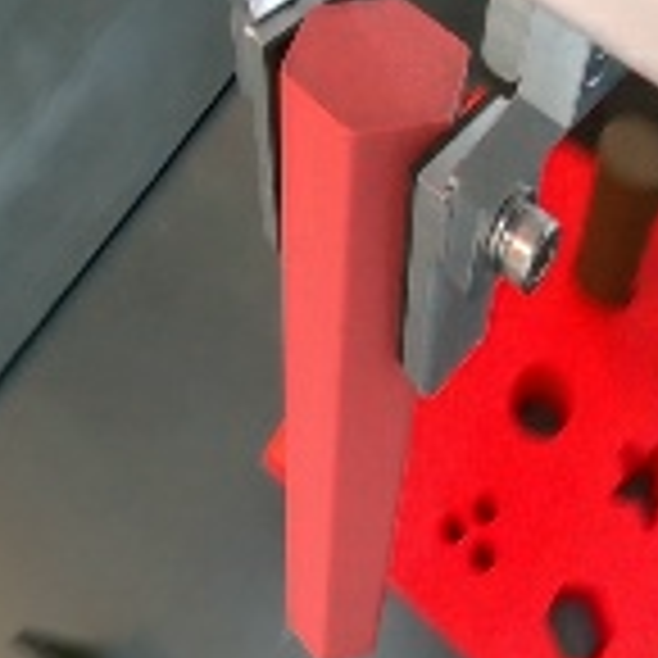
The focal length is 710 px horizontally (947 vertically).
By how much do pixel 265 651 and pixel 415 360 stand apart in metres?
0.342

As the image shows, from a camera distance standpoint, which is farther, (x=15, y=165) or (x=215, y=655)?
(x=15, y=165)

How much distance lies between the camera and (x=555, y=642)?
39.9cm

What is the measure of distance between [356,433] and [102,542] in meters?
0.376

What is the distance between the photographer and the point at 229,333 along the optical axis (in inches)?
20.26

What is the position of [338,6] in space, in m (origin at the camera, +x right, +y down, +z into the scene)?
(0.002, -0.045, 0.138)

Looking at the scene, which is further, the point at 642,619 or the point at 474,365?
the point at 474,365

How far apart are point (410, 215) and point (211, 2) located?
48.2cm

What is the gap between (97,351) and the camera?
0.532 m

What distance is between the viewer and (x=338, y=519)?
0.575ft

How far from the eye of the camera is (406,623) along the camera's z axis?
43.0cm

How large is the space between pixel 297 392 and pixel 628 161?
0.762ft

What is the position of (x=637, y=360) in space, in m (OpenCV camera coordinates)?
(0.176, 0.014, 0.402)

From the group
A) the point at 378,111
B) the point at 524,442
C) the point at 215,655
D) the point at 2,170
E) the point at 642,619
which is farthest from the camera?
the point at 2,170

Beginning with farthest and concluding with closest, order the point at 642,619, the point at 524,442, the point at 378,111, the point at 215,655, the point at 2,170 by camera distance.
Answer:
the point at 2,170 > the point at 215,655 > the point at 524,442 > the point at 642,619 > the point at 378,111

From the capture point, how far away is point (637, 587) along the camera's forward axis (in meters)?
0.365

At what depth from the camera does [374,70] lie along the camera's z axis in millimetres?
126

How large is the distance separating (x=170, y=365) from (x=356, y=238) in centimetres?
40.8

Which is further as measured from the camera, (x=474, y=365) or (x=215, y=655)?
(x=215, y=655)

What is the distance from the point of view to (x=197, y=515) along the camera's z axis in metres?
0.478

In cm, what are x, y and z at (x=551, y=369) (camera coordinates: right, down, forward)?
(13.0, 1.8, 41.3)

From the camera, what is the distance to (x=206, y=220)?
0.547 meters

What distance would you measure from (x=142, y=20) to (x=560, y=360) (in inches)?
14.15
